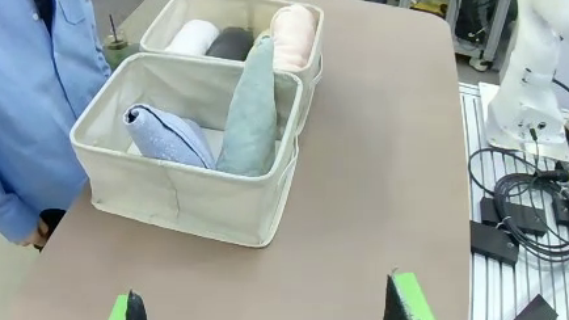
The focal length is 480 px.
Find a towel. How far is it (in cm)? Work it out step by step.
Position in the image: (248, 151)
Endpoints: (231, 101), (275, 112)
Size in the image = sqrt((275 - 231)^2 + (112 - 101)^2) = 45 px
Real size ≈ 6.4 cm
Depth = focal length * real size / size in the image = 480 * 6.4 / 45 = 68.3 cm
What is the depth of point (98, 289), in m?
0.61
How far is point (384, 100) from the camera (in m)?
0.85
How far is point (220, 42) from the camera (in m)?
0.85
